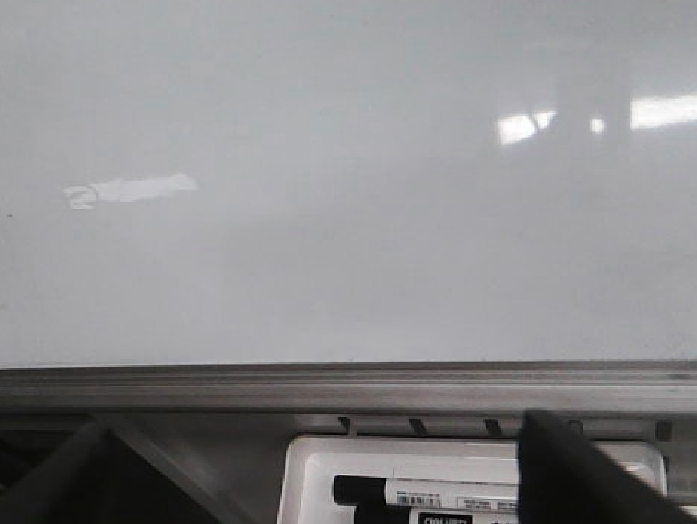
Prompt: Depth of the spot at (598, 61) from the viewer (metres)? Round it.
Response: Somewhere near 0.22 metres.

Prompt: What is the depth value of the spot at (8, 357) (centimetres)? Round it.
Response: I'd say 32 centimetres.

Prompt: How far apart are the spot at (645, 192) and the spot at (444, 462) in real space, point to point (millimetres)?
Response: About 225 millimetres.

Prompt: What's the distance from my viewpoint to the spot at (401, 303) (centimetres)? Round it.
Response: Roughly 26 centimetres from the viewpoint.

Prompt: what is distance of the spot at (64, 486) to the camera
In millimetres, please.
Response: 91 millimetres from the camera.

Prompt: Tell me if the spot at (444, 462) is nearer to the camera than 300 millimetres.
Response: no

